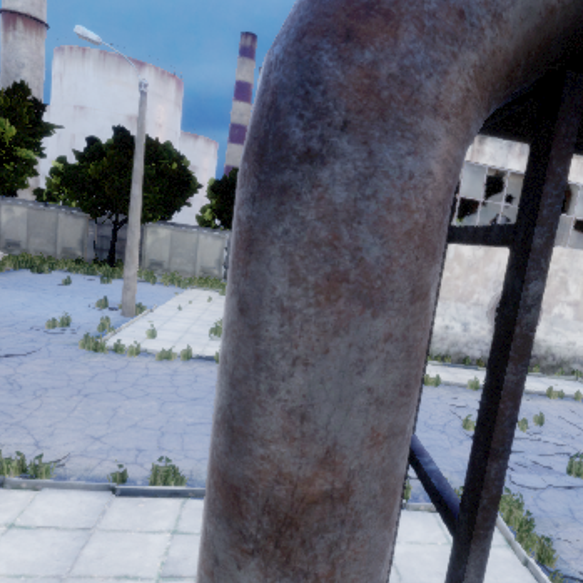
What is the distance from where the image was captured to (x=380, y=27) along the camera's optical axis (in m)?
1.21

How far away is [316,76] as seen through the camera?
1250 mm

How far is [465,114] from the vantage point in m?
1.30

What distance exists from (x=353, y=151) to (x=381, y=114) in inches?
4.0

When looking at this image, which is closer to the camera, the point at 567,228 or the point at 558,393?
the point at 558,393

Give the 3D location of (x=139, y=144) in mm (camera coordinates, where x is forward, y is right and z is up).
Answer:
(22189, -5514, 5413)

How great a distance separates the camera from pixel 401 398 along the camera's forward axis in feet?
4.48

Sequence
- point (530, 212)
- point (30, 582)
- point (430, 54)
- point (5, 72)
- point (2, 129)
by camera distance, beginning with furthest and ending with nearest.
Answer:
point (5, 72)
point (2, 129)
point (30, 582)
point (530, 212)
point (430, 54)

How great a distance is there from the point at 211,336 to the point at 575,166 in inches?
620

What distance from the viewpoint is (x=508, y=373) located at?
1.52m

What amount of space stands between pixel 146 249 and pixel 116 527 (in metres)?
33.6

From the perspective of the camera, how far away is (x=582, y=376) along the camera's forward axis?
21.4 metres

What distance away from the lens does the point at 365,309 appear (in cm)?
126

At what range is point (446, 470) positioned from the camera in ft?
33.6

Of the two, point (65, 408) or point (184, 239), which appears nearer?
point (65, 408)

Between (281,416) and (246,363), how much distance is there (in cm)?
16

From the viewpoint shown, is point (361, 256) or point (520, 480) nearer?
point (361, 256)

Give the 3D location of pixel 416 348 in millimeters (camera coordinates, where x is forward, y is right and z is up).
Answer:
(1374, 336, -153)

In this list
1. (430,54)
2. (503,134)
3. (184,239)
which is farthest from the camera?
(184,239)

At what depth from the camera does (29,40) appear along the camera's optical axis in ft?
279

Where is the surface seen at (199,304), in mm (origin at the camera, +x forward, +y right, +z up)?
(28551, -4468, -840)

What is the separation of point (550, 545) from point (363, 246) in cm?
802

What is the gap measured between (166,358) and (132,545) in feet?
32.1
